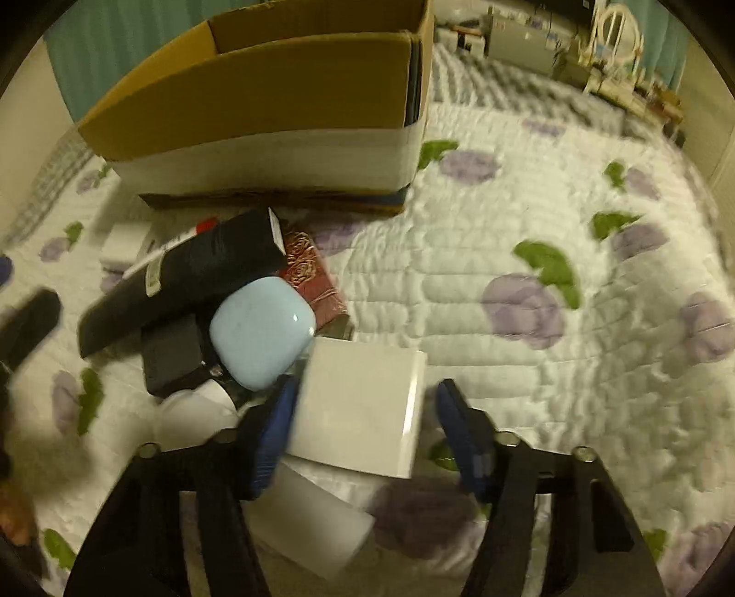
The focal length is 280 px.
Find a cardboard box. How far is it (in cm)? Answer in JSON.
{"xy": [257, 115], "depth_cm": 9.5}
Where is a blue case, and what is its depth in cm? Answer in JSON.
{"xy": [262, 331], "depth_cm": 11.3}
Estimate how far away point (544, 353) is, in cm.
11.6
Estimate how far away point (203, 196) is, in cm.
15.9
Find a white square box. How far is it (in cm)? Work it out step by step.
Position in the image: (359, 404)
Edge pixels: (298, 393), (421, 417)
Apparent span = sqrt((421 - 298)^2 + (417 - 393)^2) = 125 px
Real span ≈ 4.7 cm
Depth = focal length * real span / apparent span = 280 * 4.7 / 125 = 10.5 cm
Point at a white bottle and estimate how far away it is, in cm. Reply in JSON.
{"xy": [313, 519], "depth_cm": 7.3}
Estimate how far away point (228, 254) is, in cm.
11.5
